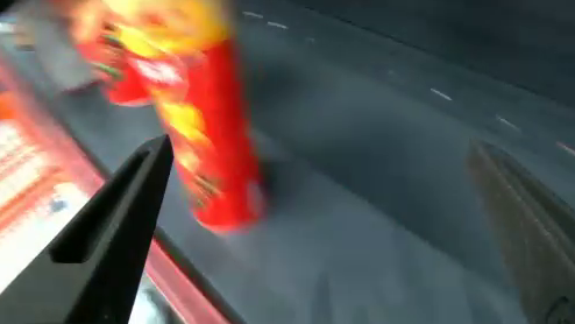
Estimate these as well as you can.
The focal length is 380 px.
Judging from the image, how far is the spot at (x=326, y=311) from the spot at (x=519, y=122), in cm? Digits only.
26.3
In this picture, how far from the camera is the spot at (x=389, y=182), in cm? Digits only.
34.8
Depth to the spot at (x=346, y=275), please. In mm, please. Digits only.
290
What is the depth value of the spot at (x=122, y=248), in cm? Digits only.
8.6
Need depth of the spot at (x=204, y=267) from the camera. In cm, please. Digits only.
30.8
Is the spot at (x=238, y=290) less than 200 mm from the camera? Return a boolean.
false
